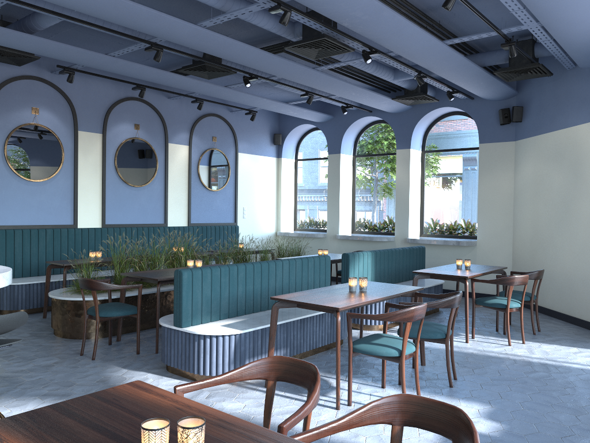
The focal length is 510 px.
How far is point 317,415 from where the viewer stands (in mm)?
3683

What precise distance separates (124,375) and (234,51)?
3.91 metres

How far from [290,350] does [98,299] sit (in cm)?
233

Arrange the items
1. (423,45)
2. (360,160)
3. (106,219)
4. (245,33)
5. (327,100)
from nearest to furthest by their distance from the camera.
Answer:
(423,45), (245,33), (106,219), (327,100), (360,160)

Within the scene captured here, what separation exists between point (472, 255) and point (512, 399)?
5118 mm

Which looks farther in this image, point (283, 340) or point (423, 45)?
point (423, 45)

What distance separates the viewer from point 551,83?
294 inches

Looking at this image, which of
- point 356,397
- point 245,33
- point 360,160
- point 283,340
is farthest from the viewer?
point 360,160

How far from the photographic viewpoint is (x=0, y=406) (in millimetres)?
3755

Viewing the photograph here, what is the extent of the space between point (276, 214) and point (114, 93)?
15.0 ft

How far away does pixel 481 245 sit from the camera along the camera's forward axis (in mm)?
8817

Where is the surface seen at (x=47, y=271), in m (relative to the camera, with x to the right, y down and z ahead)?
(-3.27, 0.67, 6.75)

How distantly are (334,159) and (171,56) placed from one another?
13.3 ft

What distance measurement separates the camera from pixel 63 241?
25.6 feet

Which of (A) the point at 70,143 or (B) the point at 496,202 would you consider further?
(B) the point at 496,202

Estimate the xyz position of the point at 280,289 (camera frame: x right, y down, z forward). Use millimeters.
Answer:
(-154, 716, 5360)

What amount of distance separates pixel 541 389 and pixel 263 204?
308 inches

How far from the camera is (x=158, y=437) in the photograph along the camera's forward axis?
1388 mm

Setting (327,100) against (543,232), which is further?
(327,100)

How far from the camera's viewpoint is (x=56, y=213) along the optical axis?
7.80 meters

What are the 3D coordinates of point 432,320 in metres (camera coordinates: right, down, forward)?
(1.89, 1.36, 7.01)

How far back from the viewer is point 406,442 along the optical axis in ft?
10.8

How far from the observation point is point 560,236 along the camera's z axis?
722cm
